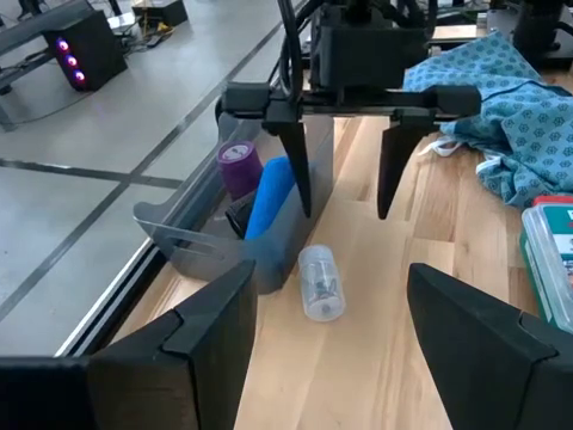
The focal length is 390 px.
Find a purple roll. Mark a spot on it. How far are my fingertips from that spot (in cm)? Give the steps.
Where the fingertips would meet: pixel (333, 286), depth ≈ 11.0 cm
Purple roll: pixel (240, 166), depth ≈ 42.4 cm
Forward = object depth − fingertip depth = 42.4 − 11.0 = 31.4 cm
Right of the fingertips ≈ -7.3 cm
Down from the fingertips ≈ -7.6 cm
Total distance = √(forward² + right² + down²) = √(31.4² + (-7.3)² + (-7.6)²) = 33.1 cm
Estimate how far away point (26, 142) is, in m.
2.683
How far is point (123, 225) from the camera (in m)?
1.851
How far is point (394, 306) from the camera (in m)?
0.324
